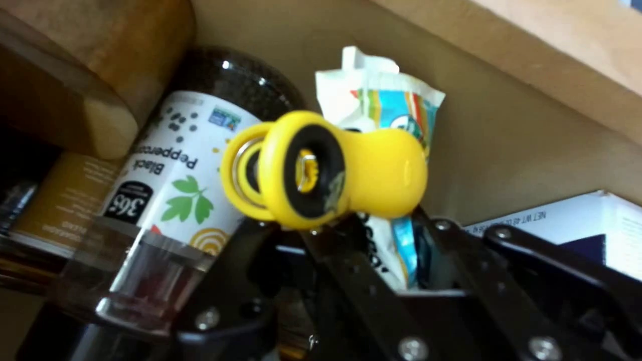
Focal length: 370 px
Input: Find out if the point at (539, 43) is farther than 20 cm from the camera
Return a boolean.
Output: False
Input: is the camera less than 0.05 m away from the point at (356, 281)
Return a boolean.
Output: False
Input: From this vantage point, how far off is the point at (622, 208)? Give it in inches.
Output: 7.4 in
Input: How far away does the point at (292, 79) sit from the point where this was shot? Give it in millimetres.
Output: 183 mm
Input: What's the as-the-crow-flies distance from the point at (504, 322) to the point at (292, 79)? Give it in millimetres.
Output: 143 mm
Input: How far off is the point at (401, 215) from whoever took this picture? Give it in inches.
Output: 5.1 in
